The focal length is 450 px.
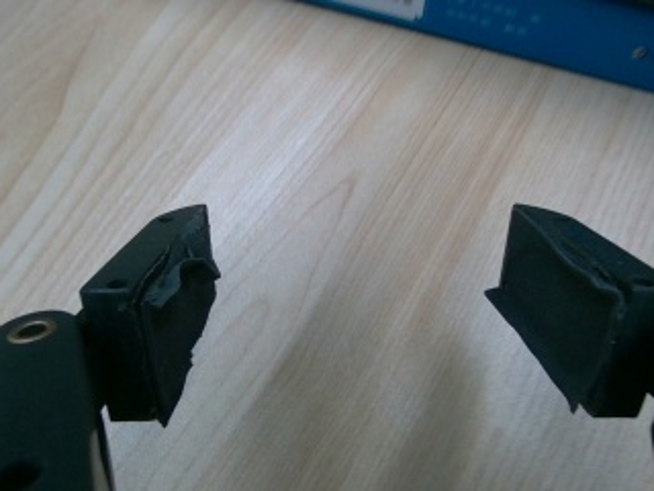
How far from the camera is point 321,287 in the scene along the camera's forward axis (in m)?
0.132

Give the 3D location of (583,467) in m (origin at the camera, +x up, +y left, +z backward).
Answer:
(-0.054, -0.062, -0.107)

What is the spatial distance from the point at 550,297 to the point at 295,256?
7.6 centimetres

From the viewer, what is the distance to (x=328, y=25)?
17.9 cm

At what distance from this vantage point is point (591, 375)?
0.071 metres

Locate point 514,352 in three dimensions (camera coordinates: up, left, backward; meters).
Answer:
(-0.029, -0.051, -0.120)

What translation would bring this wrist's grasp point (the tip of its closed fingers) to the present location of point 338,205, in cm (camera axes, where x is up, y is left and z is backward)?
(0.8, 0.2, -3.6)

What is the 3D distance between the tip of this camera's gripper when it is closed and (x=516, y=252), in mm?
38

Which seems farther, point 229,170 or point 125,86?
point 125,86

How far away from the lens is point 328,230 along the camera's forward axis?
0.140 m

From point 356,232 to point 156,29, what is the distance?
0.128m

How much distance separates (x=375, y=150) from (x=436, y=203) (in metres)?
0.028

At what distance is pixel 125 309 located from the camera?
2.66 inches

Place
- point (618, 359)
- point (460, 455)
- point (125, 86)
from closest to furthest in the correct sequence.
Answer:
point (618, 359), point (460, 455), point (125, 86)

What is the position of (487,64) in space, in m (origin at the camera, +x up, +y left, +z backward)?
(0.067, -0.059, -0.164)

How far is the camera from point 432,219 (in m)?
0.139

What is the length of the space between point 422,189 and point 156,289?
9.5cm

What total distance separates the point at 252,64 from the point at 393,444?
14.3 cm

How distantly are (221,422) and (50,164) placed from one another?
0.113 metres

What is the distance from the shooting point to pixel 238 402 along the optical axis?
0.120 meters

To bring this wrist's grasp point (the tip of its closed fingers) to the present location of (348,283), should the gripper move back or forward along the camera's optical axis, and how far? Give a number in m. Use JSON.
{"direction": "forward", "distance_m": 0.024}

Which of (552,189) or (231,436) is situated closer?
(231,436)

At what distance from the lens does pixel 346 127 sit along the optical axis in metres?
0.156

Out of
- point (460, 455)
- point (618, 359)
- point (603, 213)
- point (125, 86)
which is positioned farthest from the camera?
point (125, 86)

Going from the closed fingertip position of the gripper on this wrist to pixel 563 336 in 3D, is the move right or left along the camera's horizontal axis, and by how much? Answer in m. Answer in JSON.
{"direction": "right", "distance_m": 0.036}

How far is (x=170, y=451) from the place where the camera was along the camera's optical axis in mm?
116

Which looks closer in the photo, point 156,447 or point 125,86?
point 156,447
